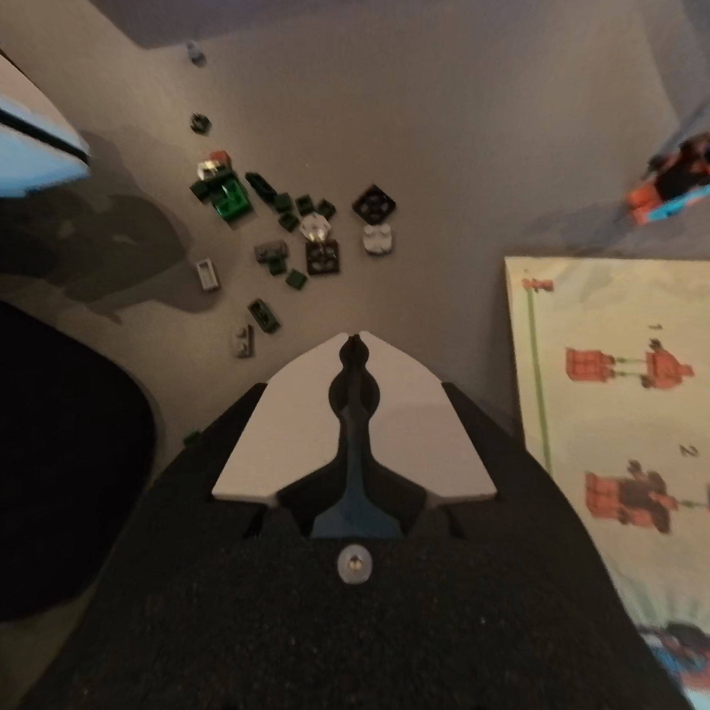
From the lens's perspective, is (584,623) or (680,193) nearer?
(584,623)

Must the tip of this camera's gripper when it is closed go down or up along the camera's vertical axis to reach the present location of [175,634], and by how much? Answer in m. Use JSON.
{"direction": "down", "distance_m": 0.048}

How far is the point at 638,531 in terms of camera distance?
11.1 cm

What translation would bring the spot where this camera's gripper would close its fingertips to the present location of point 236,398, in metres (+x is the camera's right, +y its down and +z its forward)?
(-0.061, 0.031, 0.008)

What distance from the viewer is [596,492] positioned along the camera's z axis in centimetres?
11.6

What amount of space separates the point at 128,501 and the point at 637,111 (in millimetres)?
316

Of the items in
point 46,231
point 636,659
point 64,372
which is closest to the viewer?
point 636,659

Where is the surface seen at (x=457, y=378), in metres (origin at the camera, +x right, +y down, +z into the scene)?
(0.050, 0.011, 0.144)

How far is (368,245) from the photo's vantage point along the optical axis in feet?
0.490

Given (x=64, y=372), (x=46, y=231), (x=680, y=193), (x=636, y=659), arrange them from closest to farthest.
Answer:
(x=636, y=659)
(x=680, y=193)
(x=64, y=372)
(x=46, y=231)

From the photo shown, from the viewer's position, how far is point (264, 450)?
0.074m

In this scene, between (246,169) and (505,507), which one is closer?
(505,507)

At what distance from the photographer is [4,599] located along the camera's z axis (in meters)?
0.134

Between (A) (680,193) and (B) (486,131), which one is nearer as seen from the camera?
(A) (680,193)

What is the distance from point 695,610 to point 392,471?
12.9 centimetres

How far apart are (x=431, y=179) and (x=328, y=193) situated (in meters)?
0.055

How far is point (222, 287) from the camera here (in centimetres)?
15.9

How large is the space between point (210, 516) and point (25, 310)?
198mm

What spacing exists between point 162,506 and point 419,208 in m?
0.159

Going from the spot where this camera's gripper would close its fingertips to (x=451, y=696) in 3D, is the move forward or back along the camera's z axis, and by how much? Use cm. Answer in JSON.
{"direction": "back", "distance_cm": 10.7}

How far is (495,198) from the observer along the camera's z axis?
15.1 cm

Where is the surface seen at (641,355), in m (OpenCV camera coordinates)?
(0.124, 0.000, 0.129)

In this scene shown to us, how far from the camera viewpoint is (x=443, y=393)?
9.2cm

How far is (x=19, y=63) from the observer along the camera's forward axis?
18.5 centimetres

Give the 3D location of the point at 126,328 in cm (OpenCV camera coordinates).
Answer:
(-12.4, -1.5, 16.1)

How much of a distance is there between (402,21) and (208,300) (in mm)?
189

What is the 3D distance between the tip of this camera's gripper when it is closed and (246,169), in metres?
0.114
